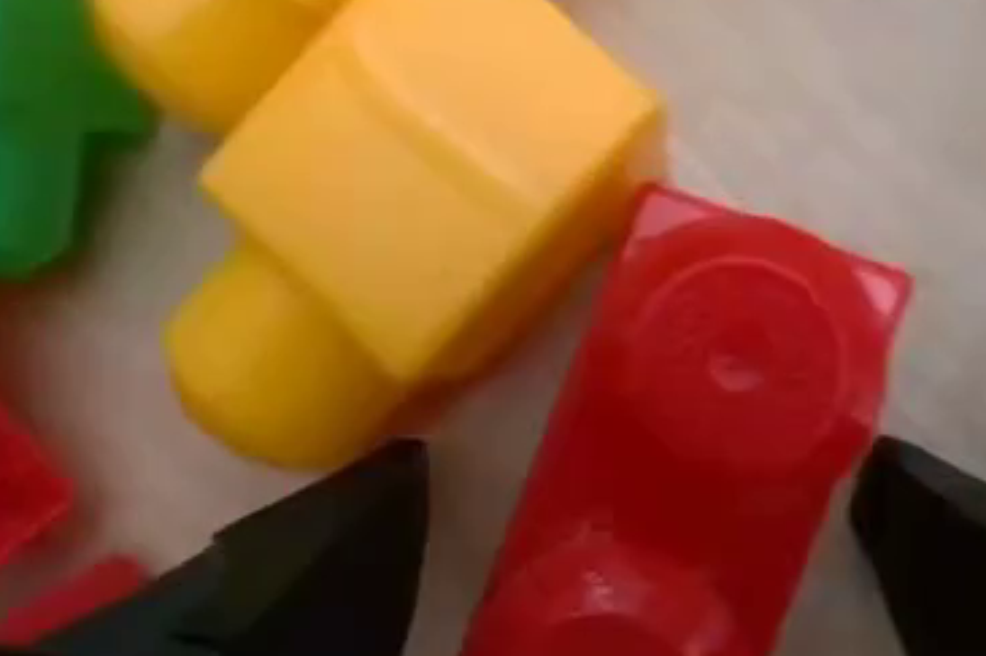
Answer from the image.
**Would a rightward swipe starting at the red block at (598, 638), as seen by the camera, head toward the yellow block at (425, 195)?**
No

**Suppose the frame gets spun around a half turn. Would the red block at (598, 638) then be to the left or right of the yellow block at (425, 195)?**
Left

